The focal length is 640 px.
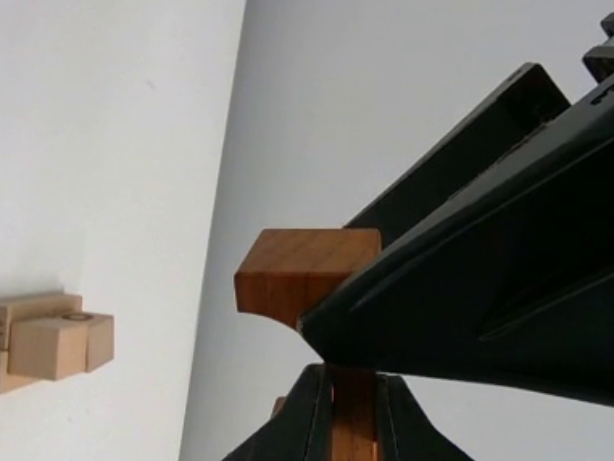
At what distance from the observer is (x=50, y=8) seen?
39.9 centimetres

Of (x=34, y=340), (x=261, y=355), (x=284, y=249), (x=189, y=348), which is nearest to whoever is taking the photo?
(x=284, y=249)

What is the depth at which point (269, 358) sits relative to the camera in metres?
0.735

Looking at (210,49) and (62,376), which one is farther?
(210,49)

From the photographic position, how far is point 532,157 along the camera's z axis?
110mm

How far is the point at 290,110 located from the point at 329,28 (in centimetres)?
11.0

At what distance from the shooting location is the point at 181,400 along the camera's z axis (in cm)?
65.3

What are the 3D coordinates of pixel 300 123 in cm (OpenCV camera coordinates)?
(-0.6, -12.6, 77.3)

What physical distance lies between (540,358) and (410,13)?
0.716 metres

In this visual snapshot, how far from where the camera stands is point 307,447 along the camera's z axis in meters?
0.093

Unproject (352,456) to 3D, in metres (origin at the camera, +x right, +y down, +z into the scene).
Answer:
(0.010, 0.052, 0.142)

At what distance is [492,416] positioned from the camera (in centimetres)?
67.8

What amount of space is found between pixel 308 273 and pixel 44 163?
0.321 metres

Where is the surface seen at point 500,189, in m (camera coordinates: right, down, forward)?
(0.034, -0.007, 0.110)

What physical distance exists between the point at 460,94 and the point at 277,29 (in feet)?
0.767

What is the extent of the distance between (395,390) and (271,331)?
0.628 metres

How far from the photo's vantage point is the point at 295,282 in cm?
13.1

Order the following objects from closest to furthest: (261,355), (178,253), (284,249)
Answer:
(284,249) < (178,253) < (261,355)

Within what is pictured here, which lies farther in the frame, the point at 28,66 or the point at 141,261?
the point at 141,261

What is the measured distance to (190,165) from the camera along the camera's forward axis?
24.54 inches

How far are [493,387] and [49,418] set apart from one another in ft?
1.512

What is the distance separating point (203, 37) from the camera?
2.044 ft

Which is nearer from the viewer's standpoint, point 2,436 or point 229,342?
point 2,436
